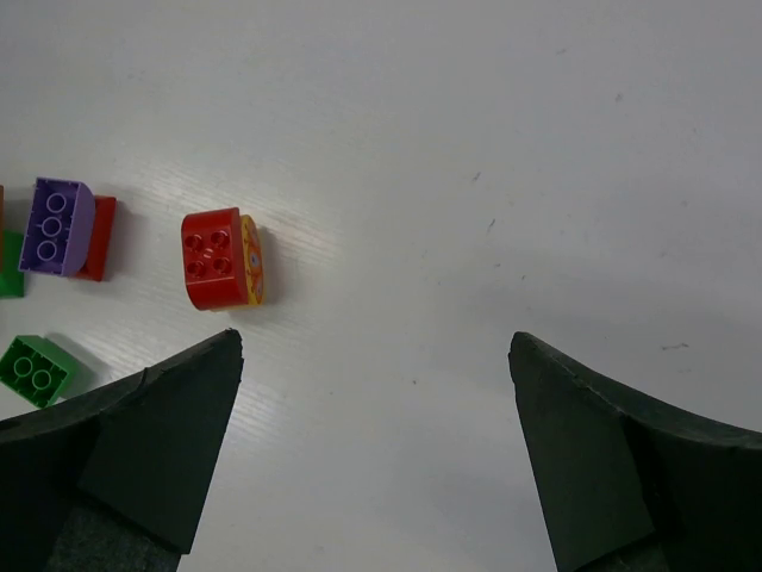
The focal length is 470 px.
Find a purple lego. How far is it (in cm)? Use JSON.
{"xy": [60, 229], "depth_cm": 30.1}
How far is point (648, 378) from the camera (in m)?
0.314
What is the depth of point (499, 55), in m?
0.341
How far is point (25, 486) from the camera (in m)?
0.064
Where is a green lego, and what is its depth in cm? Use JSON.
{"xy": [38, 370], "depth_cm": 31.5}
